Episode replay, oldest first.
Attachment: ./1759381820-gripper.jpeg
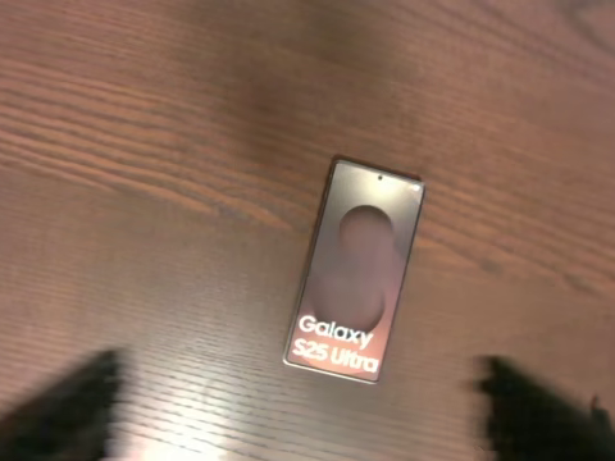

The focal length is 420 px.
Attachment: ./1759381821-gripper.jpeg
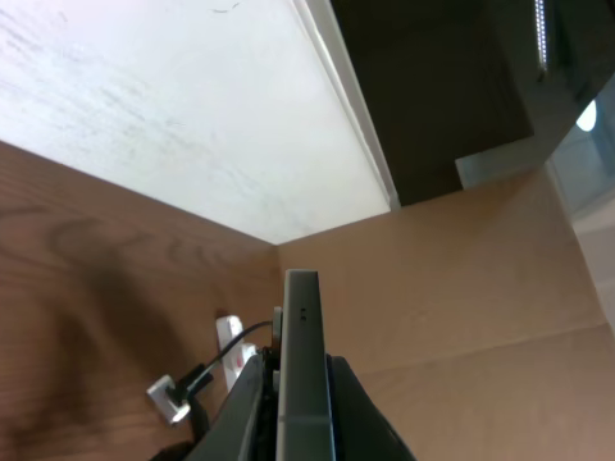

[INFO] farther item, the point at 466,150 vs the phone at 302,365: point at 466,150
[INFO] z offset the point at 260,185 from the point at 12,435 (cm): 38
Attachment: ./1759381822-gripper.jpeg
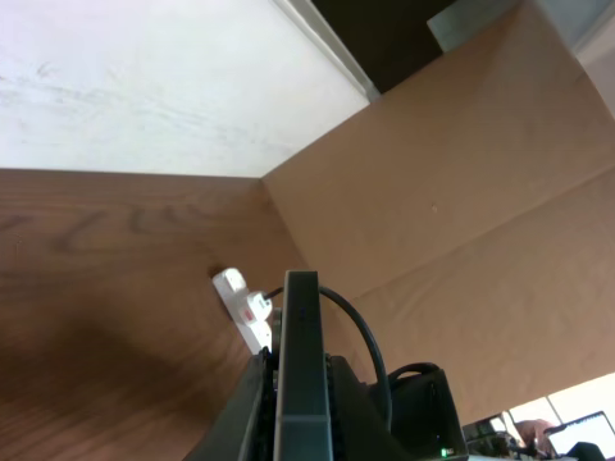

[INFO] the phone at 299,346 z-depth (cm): 9
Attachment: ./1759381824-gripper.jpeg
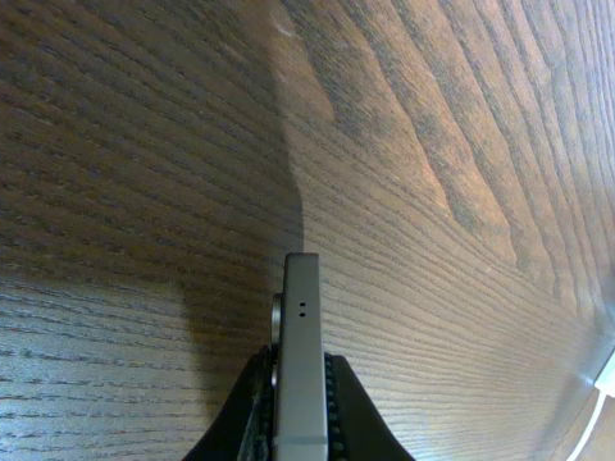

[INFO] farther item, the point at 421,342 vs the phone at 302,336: point at 421,342
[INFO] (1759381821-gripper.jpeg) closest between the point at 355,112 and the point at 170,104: point at 170,104
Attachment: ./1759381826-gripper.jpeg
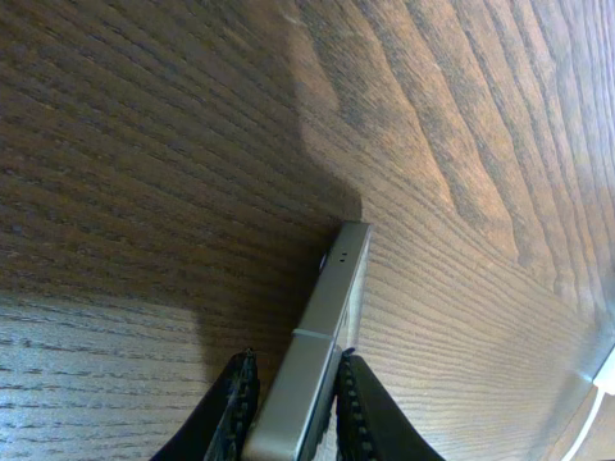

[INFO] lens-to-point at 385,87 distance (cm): 11
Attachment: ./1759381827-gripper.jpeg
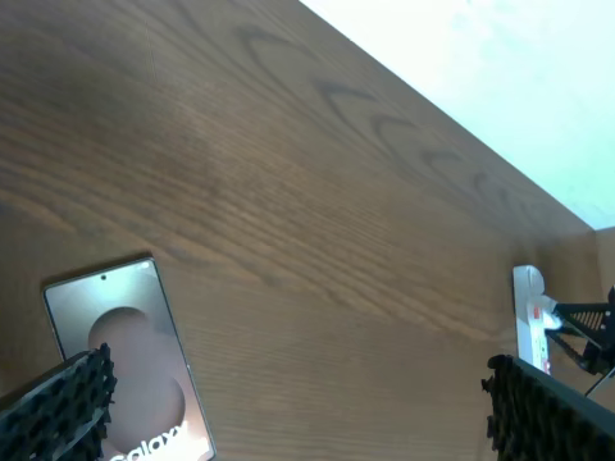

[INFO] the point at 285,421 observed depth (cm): 37
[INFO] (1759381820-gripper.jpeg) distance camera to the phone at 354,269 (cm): 33
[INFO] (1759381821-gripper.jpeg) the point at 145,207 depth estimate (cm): 68
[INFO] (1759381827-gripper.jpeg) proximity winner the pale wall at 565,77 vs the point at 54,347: point at 54,347
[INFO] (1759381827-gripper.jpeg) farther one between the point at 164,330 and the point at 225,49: point at 225,49
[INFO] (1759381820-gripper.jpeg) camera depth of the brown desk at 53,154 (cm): 31
